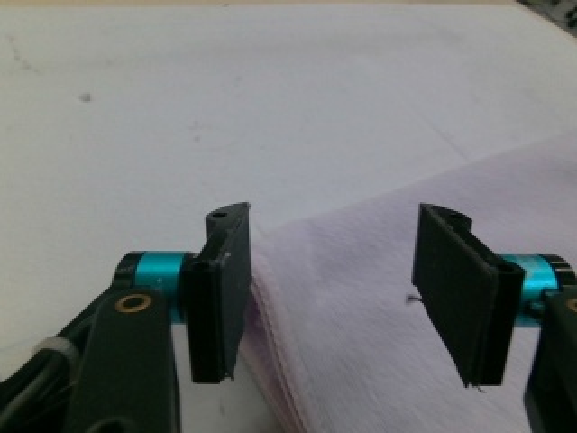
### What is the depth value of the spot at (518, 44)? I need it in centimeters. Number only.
38.9

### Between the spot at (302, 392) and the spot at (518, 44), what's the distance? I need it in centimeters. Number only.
42.1

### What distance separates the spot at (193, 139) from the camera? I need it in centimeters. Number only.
18.9

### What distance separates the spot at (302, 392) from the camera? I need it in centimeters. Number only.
11.9

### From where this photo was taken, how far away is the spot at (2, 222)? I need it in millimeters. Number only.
140

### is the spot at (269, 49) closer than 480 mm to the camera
Yep

